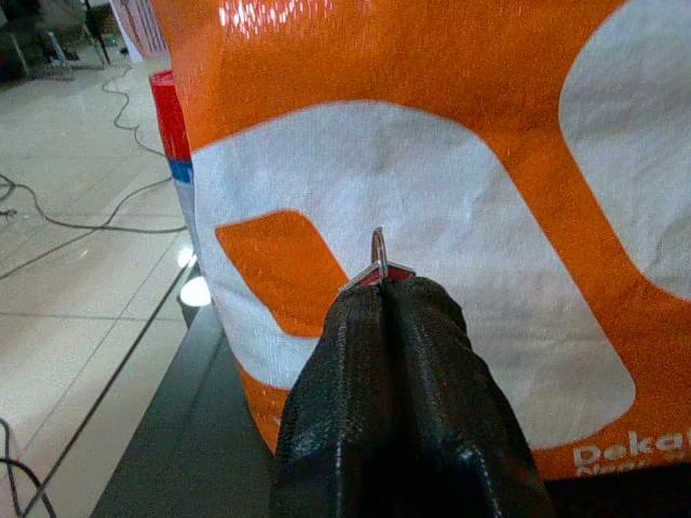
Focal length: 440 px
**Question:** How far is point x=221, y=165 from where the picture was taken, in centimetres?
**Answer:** ~15.7 centimetres

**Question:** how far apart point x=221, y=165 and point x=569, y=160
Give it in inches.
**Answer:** ~4.4 inches

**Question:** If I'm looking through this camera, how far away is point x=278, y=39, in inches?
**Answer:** ~5.0 inches

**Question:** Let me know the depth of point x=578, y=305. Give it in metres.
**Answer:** ~0.144 metres

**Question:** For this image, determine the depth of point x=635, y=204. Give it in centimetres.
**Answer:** ~12.6 centimetres

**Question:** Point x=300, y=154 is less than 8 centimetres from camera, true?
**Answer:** no

